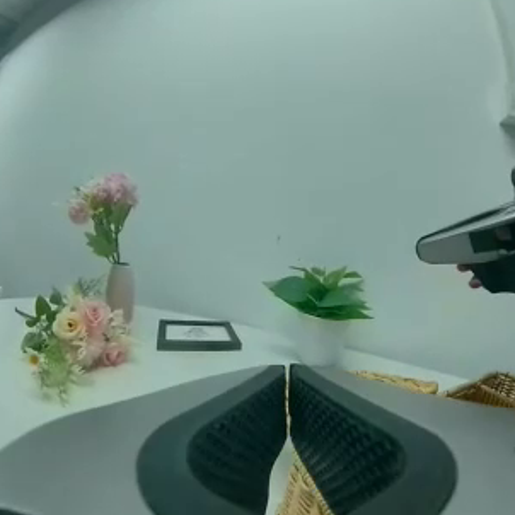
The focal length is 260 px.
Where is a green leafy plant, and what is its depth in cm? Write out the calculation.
Pixel: (319, 294)
Edges: (273, 291), (362, 295)
Span in the image = sqrt((362 - 273)^2 + (295 - 291)^2) = 89 px
True span: about 15.1 cm
Depth = focal length * true span / span in the image = 260 * 15.1 / 89 = 44.1 cm
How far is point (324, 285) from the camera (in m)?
0.446
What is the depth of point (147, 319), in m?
0.522
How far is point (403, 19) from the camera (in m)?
0.523
